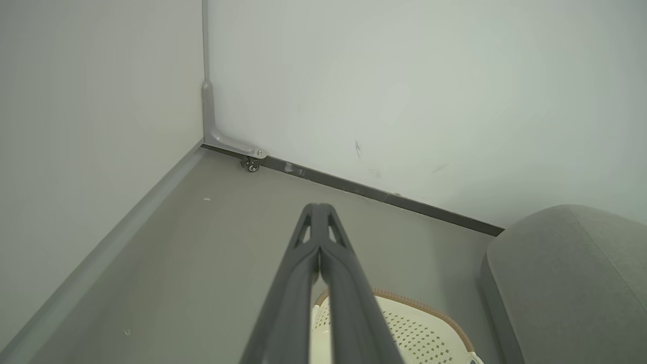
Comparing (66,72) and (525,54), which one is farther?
(525,54)

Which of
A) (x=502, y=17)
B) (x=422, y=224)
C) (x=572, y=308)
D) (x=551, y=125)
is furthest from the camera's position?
(x=422, y=224)

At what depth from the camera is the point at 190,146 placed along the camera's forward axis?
0.776 meters

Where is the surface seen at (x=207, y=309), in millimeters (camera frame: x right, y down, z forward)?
(-257, 257, 534)

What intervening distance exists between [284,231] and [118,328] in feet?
1.406

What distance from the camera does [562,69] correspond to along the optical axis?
0.595m

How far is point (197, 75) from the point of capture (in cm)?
71.3

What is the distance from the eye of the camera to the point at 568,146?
2.345 feet

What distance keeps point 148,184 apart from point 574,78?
114.3 centimetres

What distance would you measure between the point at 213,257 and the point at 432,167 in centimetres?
73.6

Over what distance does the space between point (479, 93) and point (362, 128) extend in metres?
0.341

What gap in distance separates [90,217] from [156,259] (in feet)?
0.548

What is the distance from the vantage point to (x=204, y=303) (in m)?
0.541

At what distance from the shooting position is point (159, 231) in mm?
636

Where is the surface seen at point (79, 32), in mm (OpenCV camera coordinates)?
(-381, -251, 354)

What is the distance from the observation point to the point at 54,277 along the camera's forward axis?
425 millimetres

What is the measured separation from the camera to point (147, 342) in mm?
463

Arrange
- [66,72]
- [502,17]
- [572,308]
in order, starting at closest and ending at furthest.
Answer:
[66,72], [572,308], [502,17]

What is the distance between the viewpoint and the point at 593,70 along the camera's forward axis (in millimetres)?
581

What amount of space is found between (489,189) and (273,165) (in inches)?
30.89

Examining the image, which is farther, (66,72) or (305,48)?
(305,48)

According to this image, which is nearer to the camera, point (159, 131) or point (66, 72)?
point (66, 72)

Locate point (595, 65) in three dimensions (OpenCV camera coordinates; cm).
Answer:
(68.2, -32.2, 57.3)
